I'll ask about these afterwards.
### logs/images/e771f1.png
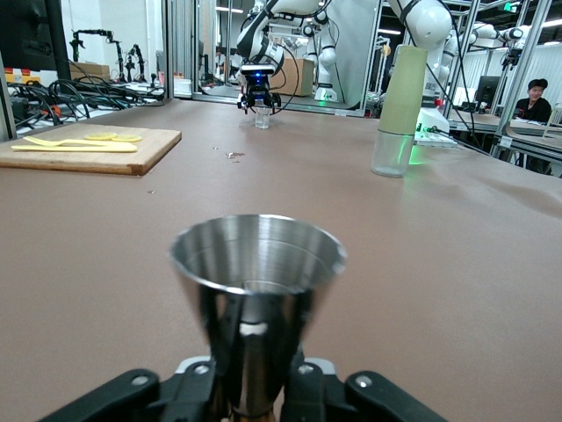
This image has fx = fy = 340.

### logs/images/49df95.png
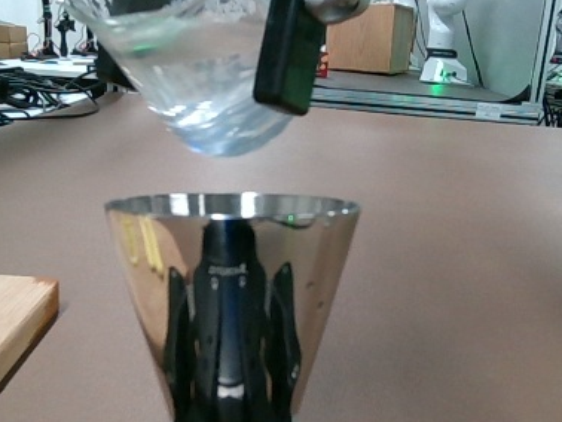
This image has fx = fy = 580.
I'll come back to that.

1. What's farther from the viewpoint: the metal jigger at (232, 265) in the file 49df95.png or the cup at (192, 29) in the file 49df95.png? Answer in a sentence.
Measured from the camera, the farther of the metal jigger at (232, 265) in the file 49df95.png and the cup at (192, 29) in the file 49df95.png is the cup.
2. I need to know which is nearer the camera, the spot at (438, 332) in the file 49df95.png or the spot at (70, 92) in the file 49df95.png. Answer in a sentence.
The nearer to the camera, of the spot at (438, 332) in the file 49df95.png and the spot at (70, 92) in the file 49df95.png, is the spot at (438, 332) in the file 49df95.png.
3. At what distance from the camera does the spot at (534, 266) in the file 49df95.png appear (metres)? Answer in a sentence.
The camera is separated from the spot at (534, 266) in the file 49df95.png by 0.43 metres.
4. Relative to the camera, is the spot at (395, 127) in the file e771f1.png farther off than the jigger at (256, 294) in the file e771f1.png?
yep
